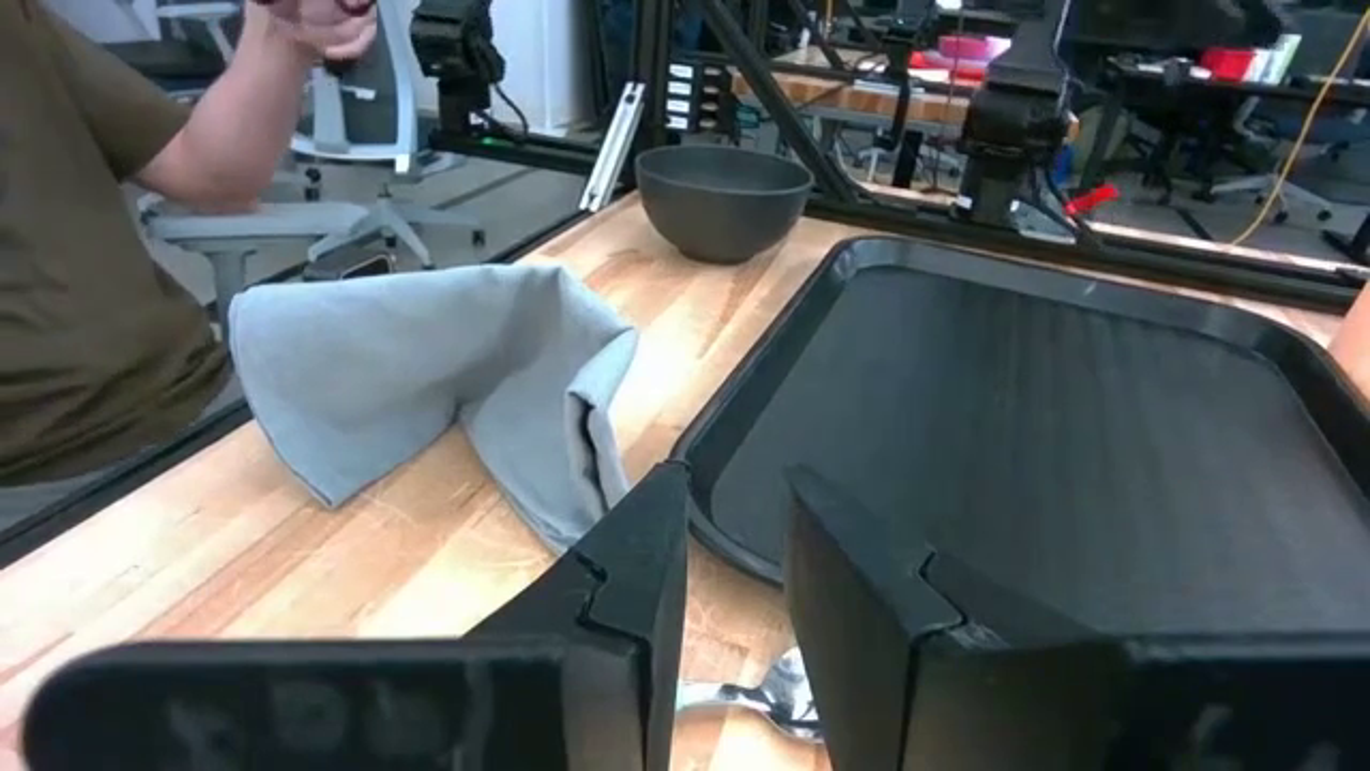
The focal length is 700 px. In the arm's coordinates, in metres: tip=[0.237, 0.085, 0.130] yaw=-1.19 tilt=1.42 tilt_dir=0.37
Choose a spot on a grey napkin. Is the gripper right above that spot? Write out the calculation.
Grey napkin: pixel (388, 356)
Spot straight below the gripper: below the picture
Gap right in the picture ≈ -0.138 m
Gap up in the picture ≈ 0.186 m
Picture right, in the arm's axes = (cos(yaw), sin(yaw)) = (cos(-1.19), sin(-1.19)) = (0.372, -0.928)
Picture up, in the arm's axes = (-sin(yaw), cos(yaw)) = (0.928, 0.372)
Move = gap right * picture right + gap up * picture up = -0.138 * (0.372, -0.928) + 0.186 * (0.928, 0.372) = (0.121, 0.197) m
Target = tip + move = (0.237, 0.085) + (0.121, 0.197) = (0.358, 0.282) m
Length of the move = sqrt(0.121^2 + 0.197^2) = 0.231 m
Lined up (within 0.02 m)? 0.231 >= 0.02, so no
